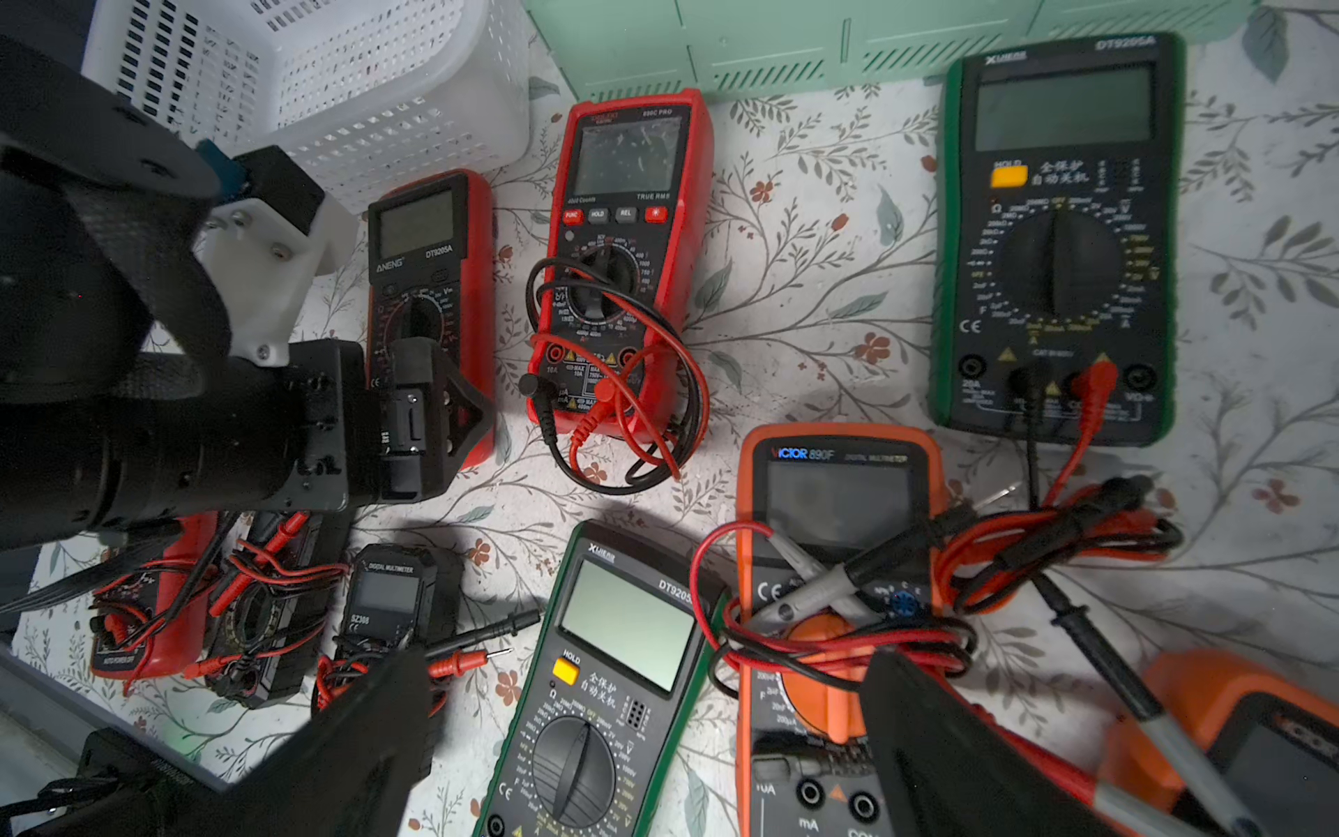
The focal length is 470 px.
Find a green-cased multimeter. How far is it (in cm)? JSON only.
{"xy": [616, 688], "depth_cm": 23.2}
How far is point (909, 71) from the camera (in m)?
0.261
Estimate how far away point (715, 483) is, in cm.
26.2
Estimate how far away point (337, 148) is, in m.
0.283
